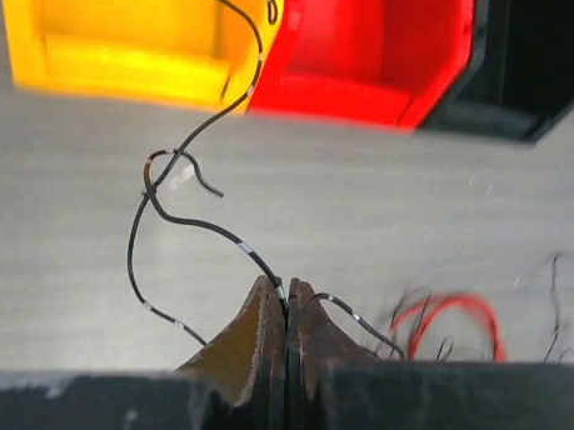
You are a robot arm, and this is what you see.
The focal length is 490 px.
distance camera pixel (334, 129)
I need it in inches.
Approximately 13.6 in.
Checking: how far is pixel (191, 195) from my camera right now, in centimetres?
Approximately 30.8 cm.
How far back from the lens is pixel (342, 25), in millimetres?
Approximately 338 mm.
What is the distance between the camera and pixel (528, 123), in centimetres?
Approximately 36.3 cm.
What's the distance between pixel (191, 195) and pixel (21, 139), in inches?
Approximately 3.9 in.
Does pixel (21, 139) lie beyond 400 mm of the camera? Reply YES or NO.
NO.
